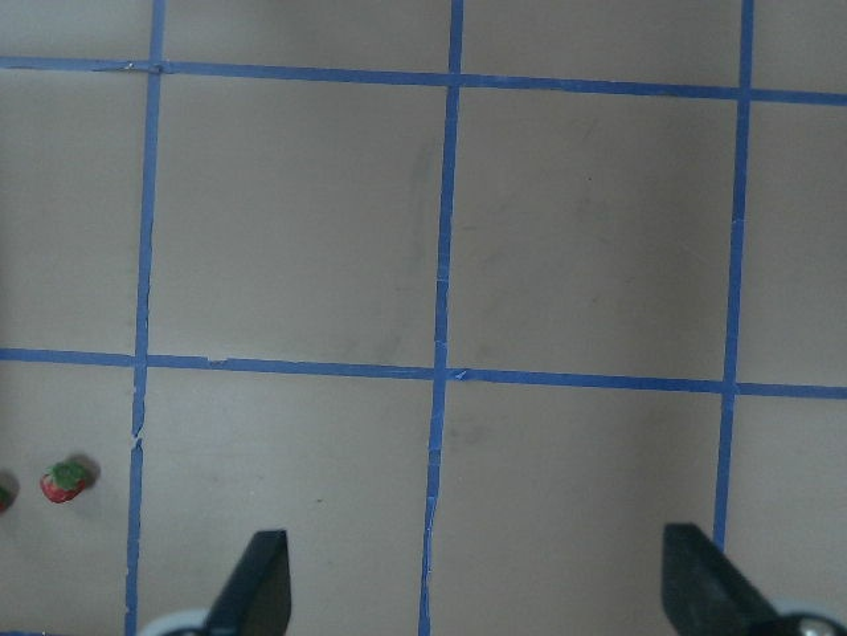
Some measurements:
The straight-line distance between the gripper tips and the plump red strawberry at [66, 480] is 44.0 centimetres.
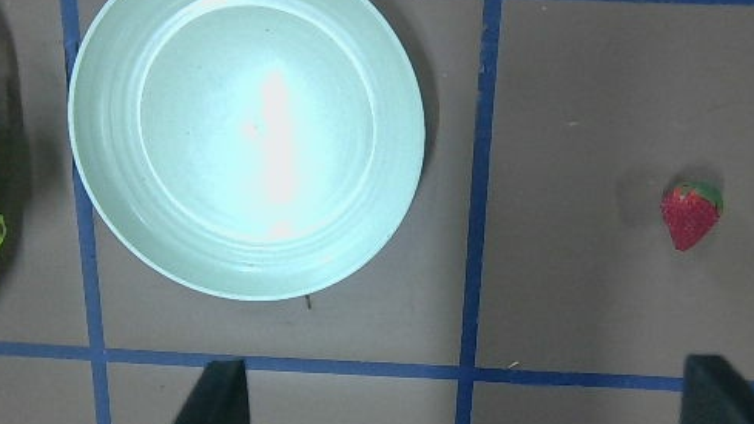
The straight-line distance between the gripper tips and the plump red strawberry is 28.0 centimetres.
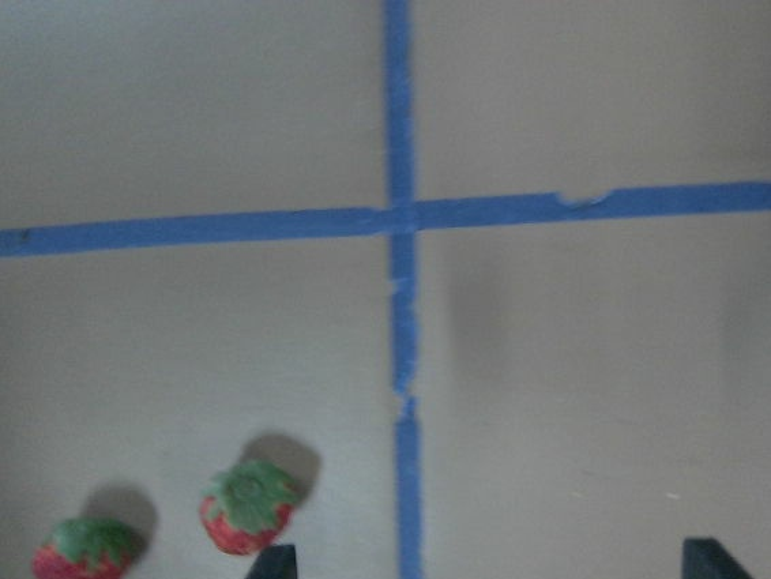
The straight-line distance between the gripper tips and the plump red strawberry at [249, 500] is 9.0 centimetres.
